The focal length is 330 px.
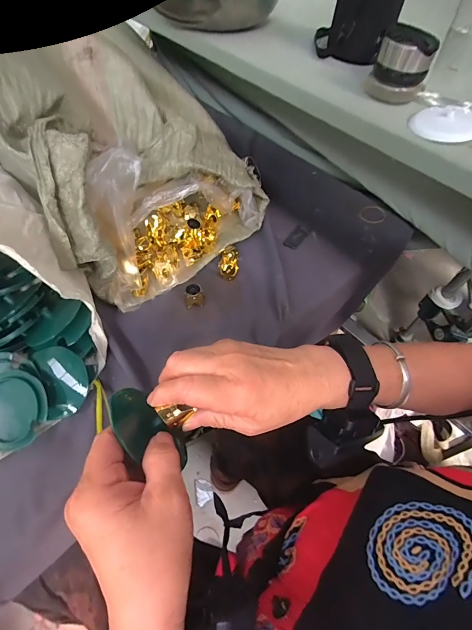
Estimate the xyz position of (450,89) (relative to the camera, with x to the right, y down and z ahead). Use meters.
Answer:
(0.271, -0.285, 0.416)

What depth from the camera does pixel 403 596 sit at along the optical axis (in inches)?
7.26

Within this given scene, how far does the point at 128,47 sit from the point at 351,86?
415 millimetres

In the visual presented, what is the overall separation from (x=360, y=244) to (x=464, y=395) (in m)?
0.305

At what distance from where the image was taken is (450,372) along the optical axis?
298 mm

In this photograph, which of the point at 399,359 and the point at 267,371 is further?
the point at 399,359

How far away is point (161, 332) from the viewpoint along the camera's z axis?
427mm

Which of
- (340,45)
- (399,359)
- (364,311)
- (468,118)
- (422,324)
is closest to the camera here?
(399,359)

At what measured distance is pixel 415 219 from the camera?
0.526 metres

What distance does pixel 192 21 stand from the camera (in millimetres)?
509

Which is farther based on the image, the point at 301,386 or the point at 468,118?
the point at 468,118

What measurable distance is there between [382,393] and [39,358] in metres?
0.355

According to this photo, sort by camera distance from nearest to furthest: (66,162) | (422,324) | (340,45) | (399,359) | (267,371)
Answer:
(267,371) → (399,359) → (66,162) → (340,45) → (422,324)

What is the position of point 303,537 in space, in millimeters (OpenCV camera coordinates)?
(56, 187, 276)

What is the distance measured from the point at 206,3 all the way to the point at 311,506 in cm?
67.7

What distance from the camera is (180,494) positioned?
7.86 inches

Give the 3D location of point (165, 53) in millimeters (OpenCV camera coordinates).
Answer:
(-170, -631, 794)

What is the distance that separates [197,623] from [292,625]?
0.066 m

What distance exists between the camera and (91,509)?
7.19 inches

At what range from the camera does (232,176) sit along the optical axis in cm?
47.8

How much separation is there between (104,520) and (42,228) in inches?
12.28

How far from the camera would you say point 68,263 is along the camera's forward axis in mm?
371

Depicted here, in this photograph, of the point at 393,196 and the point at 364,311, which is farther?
the point at 364,311
